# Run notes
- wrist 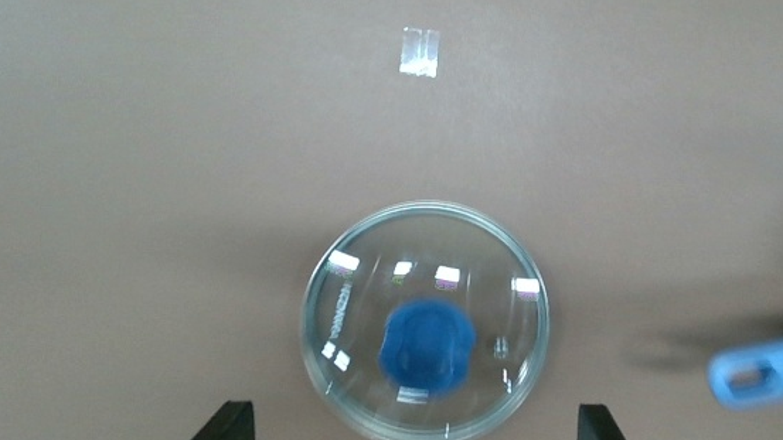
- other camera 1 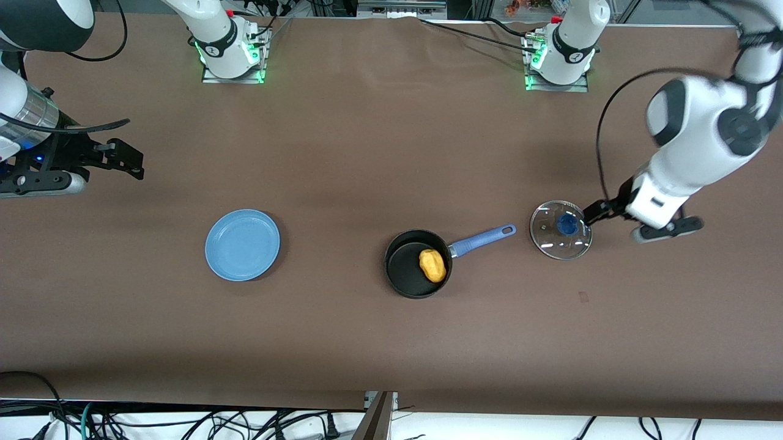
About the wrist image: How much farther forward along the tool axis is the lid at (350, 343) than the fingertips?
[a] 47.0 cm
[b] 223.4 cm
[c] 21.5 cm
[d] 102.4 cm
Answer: [c] 21.5 cm
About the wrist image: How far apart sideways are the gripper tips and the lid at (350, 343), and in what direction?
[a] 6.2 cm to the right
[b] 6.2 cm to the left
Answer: [b] 6.2 cm to the left
